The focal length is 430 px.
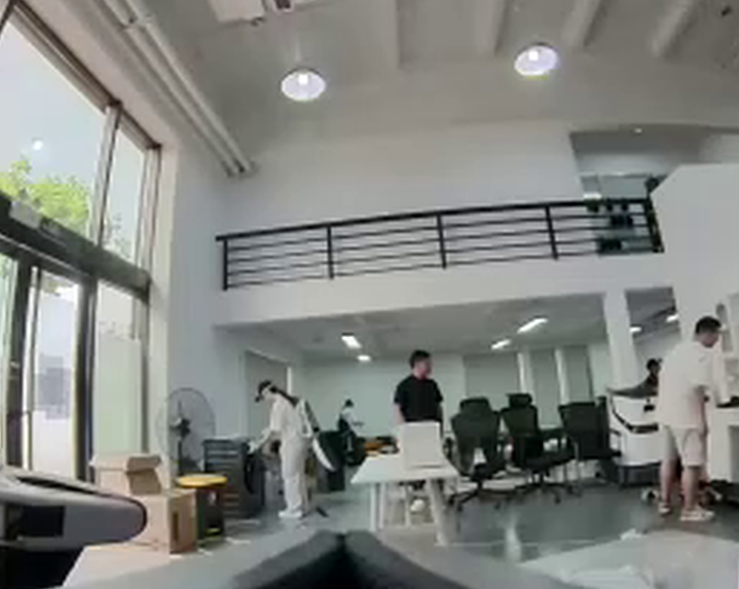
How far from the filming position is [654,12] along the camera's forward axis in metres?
5.440

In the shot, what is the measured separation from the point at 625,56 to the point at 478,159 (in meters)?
3.460

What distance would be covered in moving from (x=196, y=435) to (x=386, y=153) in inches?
181.57

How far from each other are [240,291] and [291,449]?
90.16 inches

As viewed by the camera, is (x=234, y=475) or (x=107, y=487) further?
(x=234, y=475)

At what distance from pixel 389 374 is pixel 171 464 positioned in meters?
3.922

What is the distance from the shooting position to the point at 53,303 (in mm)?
3202

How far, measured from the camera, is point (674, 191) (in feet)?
16.499

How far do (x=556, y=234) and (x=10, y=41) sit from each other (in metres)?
6.592

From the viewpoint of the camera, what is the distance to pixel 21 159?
114.86 inches

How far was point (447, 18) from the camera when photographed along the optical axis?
5566 mm

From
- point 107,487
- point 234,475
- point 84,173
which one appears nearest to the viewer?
point 107,487

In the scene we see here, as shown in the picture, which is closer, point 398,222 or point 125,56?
point 125,56

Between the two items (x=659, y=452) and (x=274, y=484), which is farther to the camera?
(x=274, y=484)

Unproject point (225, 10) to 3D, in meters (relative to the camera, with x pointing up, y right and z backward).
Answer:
(3.078, -1.502, -4.064)

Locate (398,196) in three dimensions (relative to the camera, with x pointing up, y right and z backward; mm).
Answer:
(1391, 412, -6085)

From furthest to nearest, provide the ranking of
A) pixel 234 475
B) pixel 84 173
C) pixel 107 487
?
1. pixel 234 475
2. pixel 84 173
3. pixel 107 487

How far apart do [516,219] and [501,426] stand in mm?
2867

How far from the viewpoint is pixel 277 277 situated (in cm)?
596.6

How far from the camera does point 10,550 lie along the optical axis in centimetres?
19.3

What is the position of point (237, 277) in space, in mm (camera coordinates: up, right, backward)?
(257, -1885, -6002)

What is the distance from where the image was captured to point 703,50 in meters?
5.826

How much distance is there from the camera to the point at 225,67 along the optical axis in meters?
5.666
